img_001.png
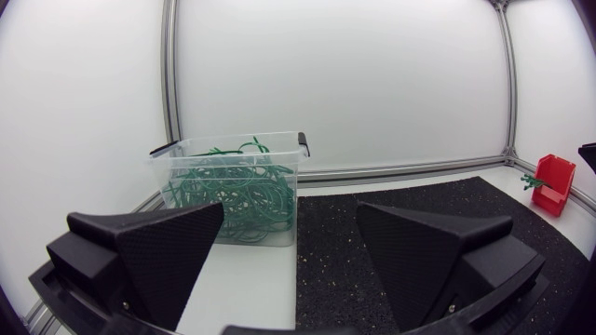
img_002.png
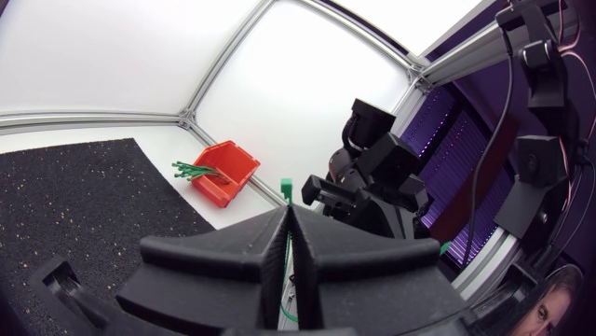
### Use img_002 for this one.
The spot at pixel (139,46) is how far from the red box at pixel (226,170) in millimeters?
528 mm

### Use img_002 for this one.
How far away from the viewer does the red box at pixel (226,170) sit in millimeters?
750 mm

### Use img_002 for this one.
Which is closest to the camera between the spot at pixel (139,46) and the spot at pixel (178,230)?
the spot at pixel (178,230)

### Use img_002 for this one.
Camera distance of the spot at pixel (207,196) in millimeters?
574 mm

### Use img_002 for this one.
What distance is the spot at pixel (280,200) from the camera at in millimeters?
820 mm

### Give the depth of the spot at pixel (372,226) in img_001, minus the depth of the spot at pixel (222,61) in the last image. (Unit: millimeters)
-729 mm

